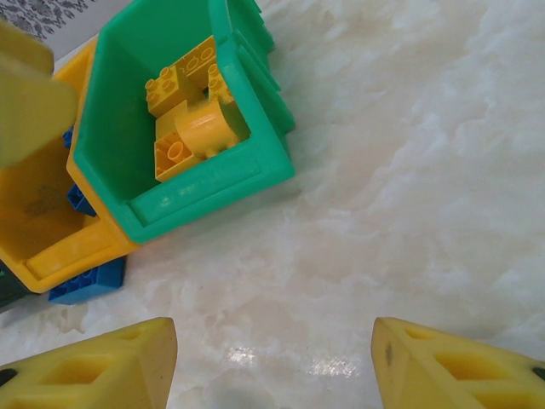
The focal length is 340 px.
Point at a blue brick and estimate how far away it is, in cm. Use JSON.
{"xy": [103, 279], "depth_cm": 24.8}
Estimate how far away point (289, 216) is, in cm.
20.4
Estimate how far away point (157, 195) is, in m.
0.205
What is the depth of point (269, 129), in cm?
17.2
